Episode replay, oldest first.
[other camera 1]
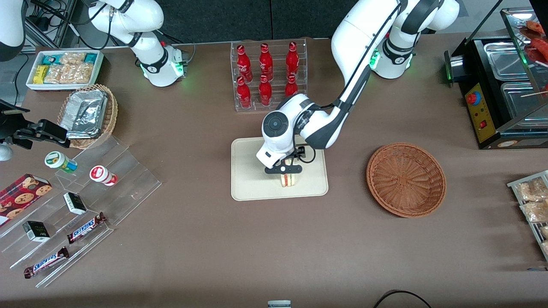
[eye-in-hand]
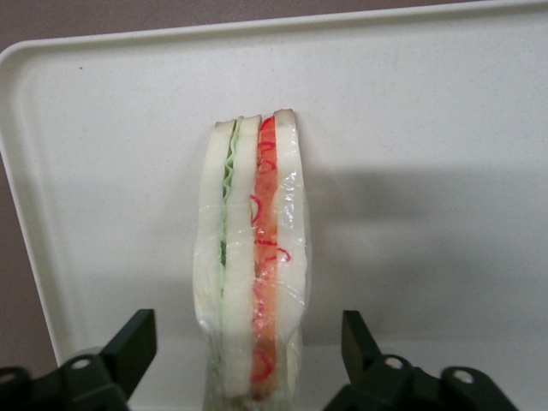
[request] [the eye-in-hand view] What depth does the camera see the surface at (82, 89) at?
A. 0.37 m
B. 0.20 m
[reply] B.
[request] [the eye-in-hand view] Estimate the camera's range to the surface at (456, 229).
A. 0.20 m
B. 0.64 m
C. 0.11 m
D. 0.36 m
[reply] A.
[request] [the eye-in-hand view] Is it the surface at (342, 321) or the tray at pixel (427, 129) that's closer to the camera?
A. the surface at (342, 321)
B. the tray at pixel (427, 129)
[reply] A.
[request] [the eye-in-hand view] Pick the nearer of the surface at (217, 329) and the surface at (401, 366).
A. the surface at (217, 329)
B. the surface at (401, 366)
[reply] B.
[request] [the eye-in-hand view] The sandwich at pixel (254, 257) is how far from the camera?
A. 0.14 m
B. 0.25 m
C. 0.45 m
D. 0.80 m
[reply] A.
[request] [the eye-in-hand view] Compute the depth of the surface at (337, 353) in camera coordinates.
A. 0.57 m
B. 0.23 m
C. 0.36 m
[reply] B.
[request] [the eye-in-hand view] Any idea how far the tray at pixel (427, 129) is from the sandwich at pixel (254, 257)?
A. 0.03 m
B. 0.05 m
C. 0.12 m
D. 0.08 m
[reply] C.
